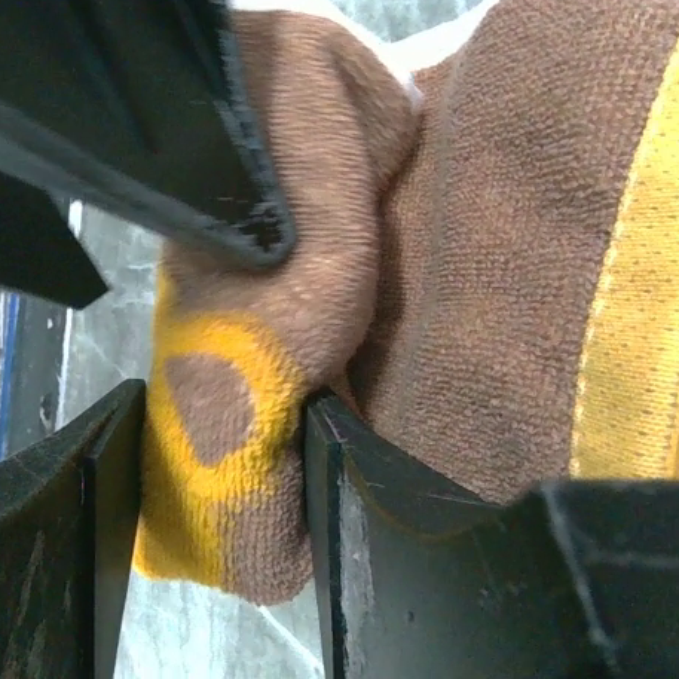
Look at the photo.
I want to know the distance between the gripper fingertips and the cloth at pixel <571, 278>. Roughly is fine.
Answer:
8 cm.
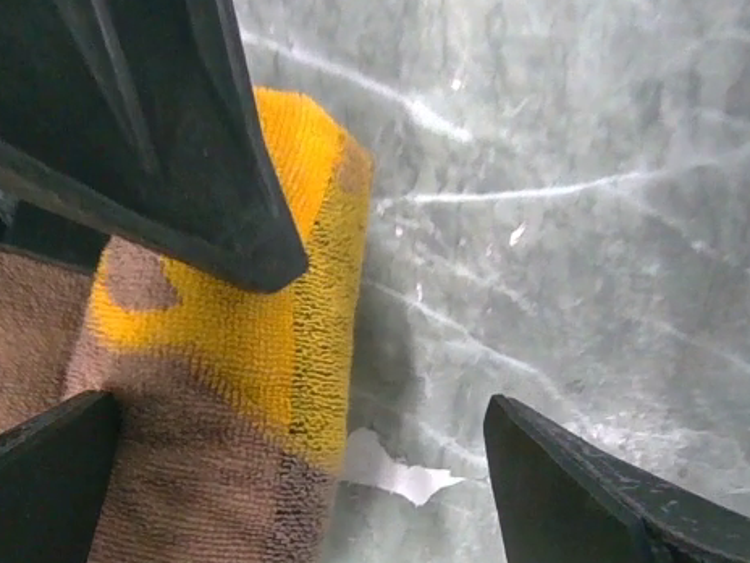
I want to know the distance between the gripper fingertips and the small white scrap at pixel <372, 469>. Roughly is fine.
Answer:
6 cm.
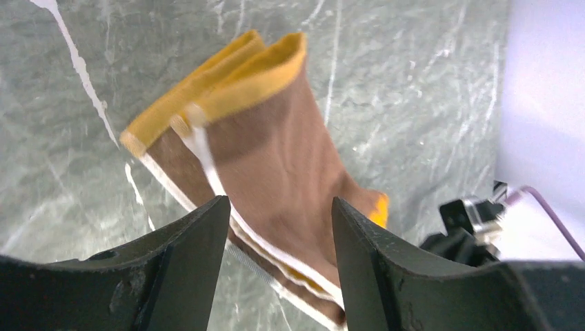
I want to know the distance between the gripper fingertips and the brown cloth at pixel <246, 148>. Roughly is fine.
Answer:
8 cm.
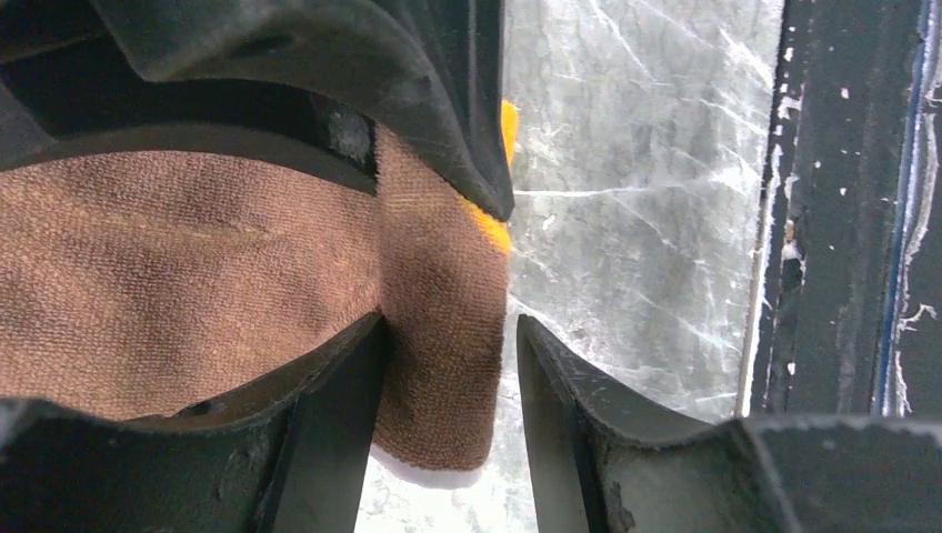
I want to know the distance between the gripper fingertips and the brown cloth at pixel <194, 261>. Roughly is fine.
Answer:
9 cm.
